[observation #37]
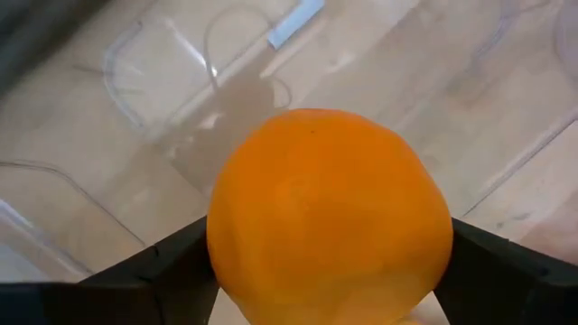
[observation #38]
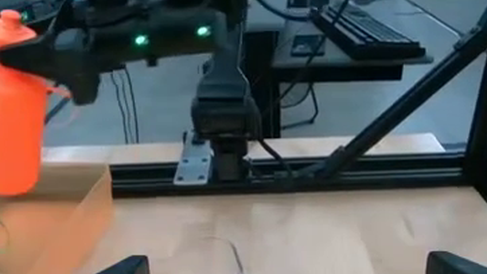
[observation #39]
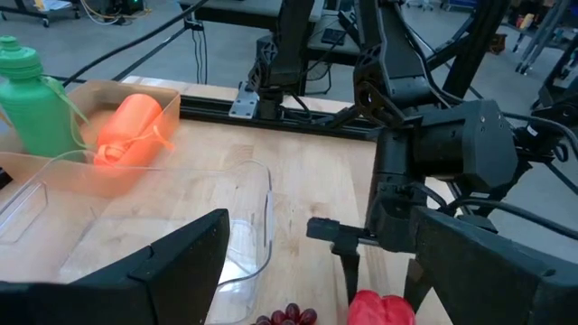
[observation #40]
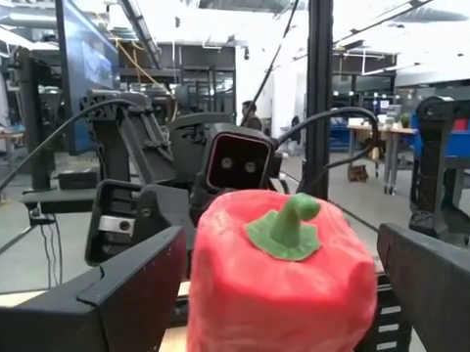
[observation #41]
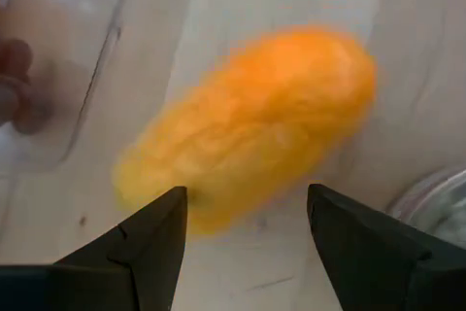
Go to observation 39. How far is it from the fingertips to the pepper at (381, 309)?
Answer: The gap is 22.7 centimeters.
